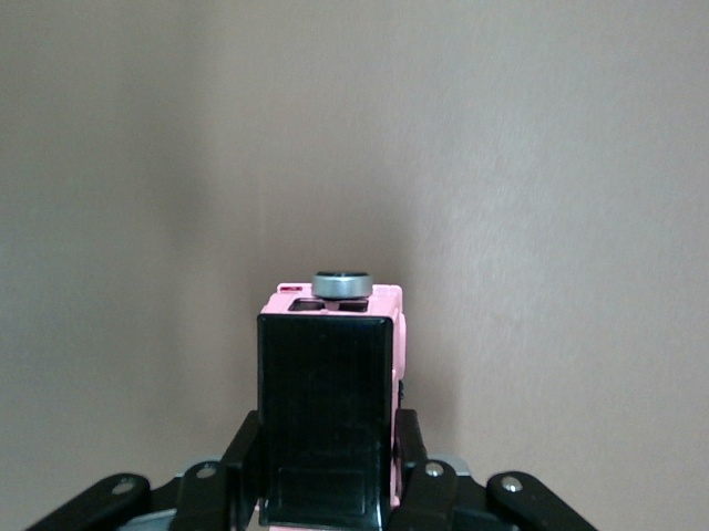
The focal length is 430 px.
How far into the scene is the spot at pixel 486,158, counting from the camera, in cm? ~17.4 centimeters
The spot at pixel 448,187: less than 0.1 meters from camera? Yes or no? no
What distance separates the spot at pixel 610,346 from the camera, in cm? ~17.4 centimeters
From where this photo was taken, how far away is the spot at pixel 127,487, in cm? ~10.7 centimeters
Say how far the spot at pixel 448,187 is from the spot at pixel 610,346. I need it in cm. ~9.3 centimeters
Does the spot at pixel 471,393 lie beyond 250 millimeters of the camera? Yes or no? no
